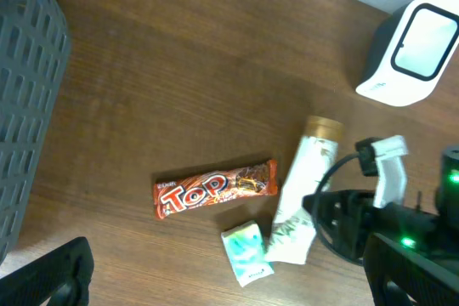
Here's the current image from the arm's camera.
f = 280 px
Lining my fingers up with the teal packet @ column 241, row 238 takes a sideways move of 16 mm right.
To line the gripper up with the red snack packet @ column 211, row 188, it needs to move 27 mm left.
Projected onto the approach axis, the distance from the fingertips to the teal packet @ column 241, row 238 comes to 226 mm.
From the viewpoint of this photo, the red snack packet @ column 211, row 188 is 383 mm away.
